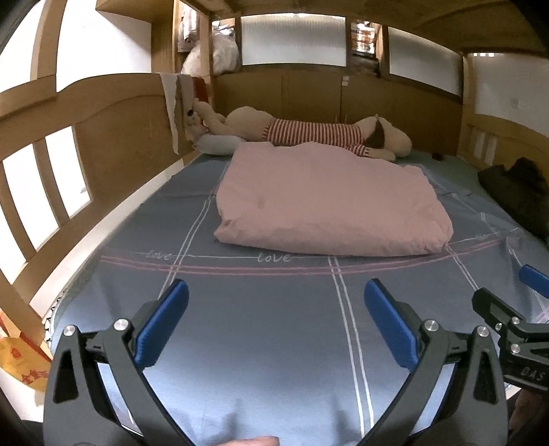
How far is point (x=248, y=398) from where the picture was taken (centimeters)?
Roughly 20.0 cm.

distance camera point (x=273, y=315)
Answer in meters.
Estimated at 0.311 m.

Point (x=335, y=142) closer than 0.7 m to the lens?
no

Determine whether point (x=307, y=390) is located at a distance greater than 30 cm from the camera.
no

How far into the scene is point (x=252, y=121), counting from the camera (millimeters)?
About 1041 mm from the camera.

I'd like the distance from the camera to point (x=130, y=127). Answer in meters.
It's about 0.580 m away.

